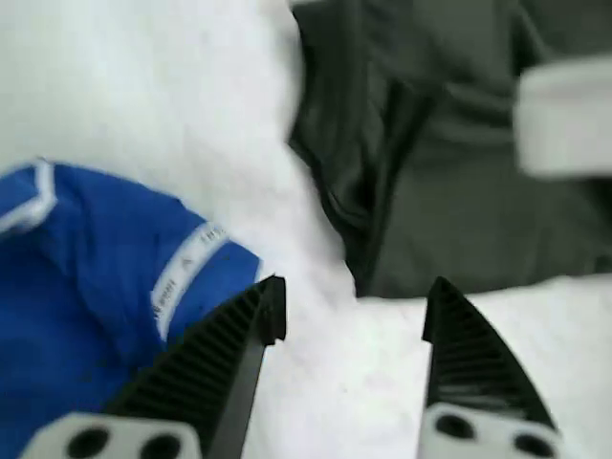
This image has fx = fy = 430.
**The spot at 512,429 closer than the spot at 164,37? Return JSON.**
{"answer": true}

**The spot at 464,401 closer than the spot at 2,140? Return JSON.**
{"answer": true}

**The spot at 282,193 closer than the spot at 271,406? Return JSON.**
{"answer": true}

**What's the distance from my viewpoint to the olive shirt @ 459,172 (cm)? Return JSON.**
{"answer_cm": 18.4}

**The spot at 211,199 — depth (cm)? Return JSON.**
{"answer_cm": 19.2}

**how far is it the olive shirt @ 459,172 to the spot at 271,406
Answer in cm. Return JSON.**
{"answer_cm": 14.6}

**distance from the spot at 164,37 to the spot at 512,429 (cm)? Return JSON.**
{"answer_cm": 17.7}

